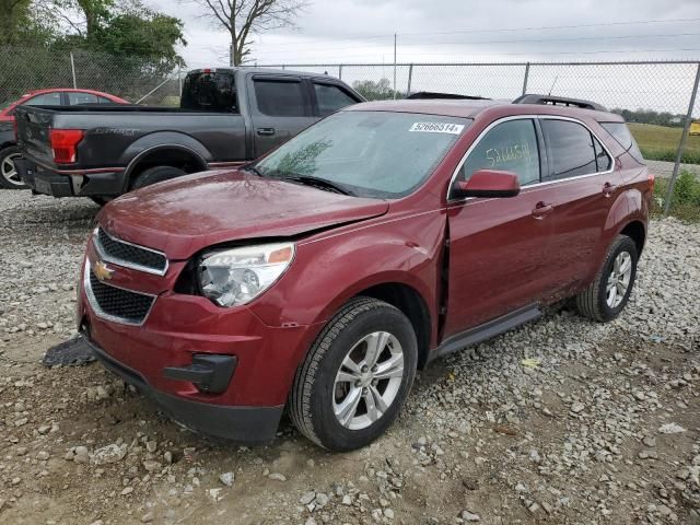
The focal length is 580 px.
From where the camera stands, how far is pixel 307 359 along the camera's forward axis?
8.48 feet

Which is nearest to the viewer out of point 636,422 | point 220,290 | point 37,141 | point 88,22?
point 220,290

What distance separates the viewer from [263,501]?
2.58 metres

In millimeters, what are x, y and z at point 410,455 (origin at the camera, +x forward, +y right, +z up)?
(2963, 311, -991)

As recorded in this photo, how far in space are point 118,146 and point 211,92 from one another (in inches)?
70.8

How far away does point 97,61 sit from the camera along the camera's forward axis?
53.0 ft

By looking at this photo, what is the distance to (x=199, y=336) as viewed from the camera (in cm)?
237

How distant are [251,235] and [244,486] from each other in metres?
1.16

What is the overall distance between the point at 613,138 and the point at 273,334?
3535 millimetres

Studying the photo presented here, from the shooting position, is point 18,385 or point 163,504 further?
point 18,385

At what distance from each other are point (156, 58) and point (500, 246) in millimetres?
19314

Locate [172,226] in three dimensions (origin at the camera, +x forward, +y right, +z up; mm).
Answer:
(2582, -795, 159)

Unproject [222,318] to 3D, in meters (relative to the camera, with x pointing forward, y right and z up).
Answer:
(2.36, -0.52, -0.23)

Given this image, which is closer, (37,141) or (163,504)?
(163,504)

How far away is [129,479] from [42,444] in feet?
1.85

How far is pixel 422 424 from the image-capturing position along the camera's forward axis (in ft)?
10.6

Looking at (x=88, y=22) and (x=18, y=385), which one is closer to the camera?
(x=18, y=385)

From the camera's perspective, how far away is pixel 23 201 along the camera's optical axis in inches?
327

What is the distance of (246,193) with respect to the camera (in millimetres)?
3104

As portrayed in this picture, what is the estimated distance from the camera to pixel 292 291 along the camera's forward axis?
2.45 m

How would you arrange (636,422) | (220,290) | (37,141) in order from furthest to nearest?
(37,141) > (636,422) > (220,290)

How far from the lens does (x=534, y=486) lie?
2.81 m

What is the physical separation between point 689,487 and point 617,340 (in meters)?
1.84
